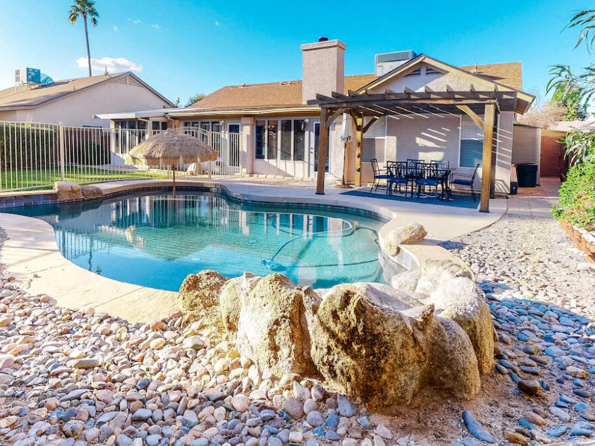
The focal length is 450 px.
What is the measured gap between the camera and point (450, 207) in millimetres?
10618

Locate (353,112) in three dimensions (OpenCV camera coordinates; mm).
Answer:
(1755, -3452, 14145)

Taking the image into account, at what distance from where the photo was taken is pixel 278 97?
19010 millimetres

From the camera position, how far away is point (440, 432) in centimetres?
247

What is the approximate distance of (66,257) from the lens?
6.98 metres

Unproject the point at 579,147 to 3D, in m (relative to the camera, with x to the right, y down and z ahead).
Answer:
(1.41, -0.38, 2.27)

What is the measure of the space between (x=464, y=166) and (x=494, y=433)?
12.4 meters

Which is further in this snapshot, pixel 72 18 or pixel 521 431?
pixel 72 18

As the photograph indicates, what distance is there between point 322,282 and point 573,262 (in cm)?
317

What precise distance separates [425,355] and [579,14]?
6.49 feet

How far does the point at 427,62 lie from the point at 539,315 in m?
11.5

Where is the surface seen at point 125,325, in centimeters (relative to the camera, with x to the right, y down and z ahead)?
(-144, 86, 379)

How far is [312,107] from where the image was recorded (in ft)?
51.7

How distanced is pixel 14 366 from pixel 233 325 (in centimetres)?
151

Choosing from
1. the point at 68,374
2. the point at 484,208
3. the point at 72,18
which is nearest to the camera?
the point at 68,374

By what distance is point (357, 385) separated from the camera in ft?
8.65

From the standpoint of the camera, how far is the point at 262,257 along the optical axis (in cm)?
725

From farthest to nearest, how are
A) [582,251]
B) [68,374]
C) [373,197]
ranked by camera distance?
1. [373,197]
2. [582,251]
3. [68,374]

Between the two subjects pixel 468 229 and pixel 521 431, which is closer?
pixel 521 431

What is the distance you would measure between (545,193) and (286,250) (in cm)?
1011

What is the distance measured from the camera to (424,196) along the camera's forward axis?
41.7 feet

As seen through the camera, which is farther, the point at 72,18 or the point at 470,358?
the point at 72,18

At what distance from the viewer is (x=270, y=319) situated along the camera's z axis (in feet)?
9.79
